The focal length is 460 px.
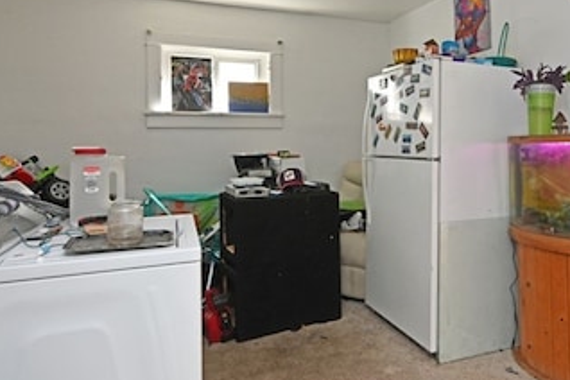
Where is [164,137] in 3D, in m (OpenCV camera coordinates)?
(-0.92, -0.45, 3.83)

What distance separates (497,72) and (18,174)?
294 cm

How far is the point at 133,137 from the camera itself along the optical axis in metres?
3.78

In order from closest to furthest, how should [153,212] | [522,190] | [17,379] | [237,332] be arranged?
1. [17,379]
2. [522,190]
3. [237,332]
4. [153,212]

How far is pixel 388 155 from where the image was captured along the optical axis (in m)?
2.74

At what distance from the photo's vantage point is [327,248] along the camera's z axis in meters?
3.03

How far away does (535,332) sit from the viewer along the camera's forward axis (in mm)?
2238

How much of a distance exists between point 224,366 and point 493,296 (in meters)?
1.51

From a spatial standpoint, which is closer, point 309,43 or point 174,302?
point 174,302

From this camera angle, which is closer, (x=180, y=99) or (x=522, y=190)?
(x=522, y=190)

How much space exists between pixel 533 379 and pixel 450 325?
45cm

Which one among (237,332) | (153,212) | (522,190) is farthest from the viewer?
(153,212)

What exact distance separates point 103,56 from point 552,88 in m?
3.17

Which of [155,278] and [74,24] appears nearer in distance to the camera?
[155,278]

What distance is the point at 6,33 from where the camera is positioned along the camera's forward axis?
3487 mm

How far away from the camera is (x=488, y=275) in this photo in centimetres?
250

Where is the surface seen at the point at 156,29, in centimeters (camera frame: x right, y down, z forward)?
(-98, -129, 371)

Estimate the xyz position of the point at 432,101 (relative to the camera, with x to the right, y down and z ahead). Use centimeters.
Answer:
(79, -47, 228)

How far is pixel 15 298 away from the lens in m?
1.20

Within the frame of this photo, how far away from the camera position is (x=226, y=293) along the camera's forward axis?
125 inches

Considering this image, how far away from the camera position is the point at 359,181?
3.90 meters

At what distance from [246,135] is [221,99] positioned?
14.7 inches

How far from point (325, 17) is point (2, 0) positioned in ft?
7.91
